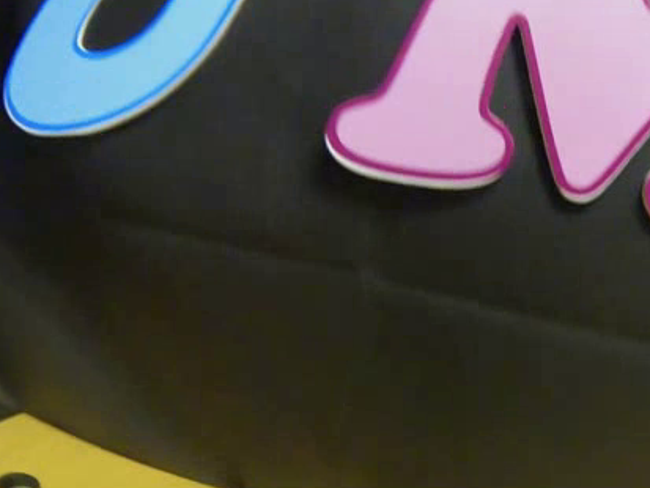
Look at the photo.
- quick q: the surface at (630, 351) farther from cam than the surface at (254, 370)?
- no
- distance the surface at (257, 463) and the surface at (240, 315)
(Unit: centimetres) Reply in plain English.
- Looks like 14.1 cm.
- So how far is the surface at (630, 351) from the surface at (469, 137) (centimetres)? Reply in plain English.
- Roughly 19.8 cm.
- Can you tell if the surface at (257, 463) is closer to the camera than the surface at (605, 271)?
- no
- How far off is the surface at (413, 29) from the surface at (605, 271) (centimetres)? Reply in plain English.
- Estimated: 23.1 cm.
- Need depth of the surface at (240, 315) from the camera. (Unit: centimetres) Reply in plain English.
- 37.0 cm, roughly.
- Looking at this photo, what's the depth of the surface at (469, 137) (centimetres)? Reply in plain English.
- 30.9 cm.
